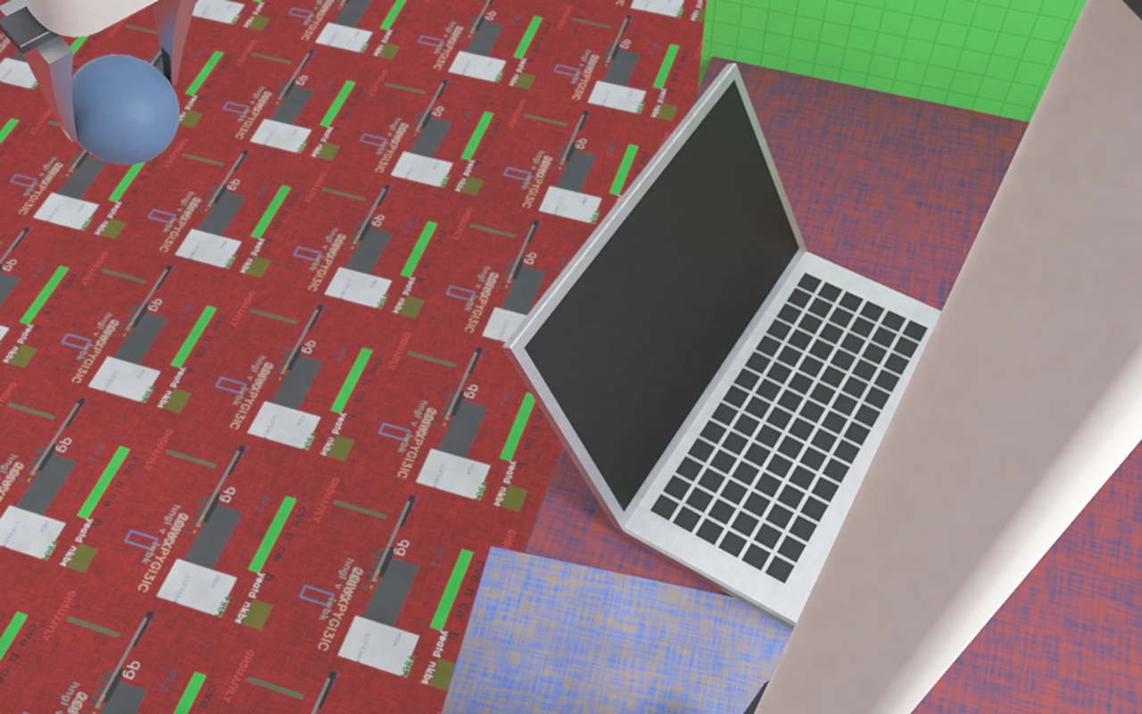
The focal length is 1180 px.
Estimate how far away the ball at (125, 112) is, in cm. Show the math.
Real size ≈ 5.5 cm
Edges: (122, 55), (129, 164)
Size in the image = √((129 − 122)² + (164 − 55)²) = 109 px
Distance from the camera = focal length × real size ÷ size in the image = 1180 × 5.5 ÷ 109 = 59.5 cm
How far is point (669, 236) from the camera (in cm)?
86.7
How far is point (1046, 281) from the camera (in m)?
0.252
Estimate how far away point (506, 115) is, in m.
2.248
